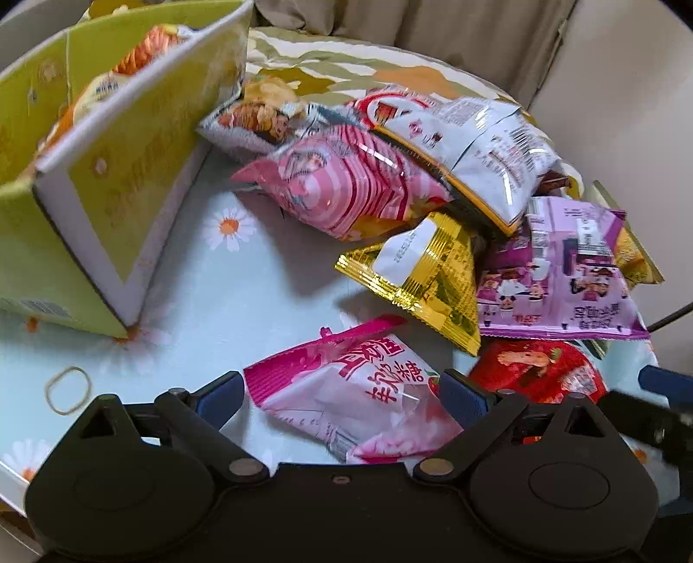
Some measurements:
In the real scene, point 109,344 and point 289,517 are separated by 179mm, point to point.
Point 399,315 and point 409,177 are 88mm apart.
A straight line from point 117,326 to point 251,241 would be 108mm long.
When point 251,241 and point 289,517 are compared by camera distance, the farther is point 251,241.
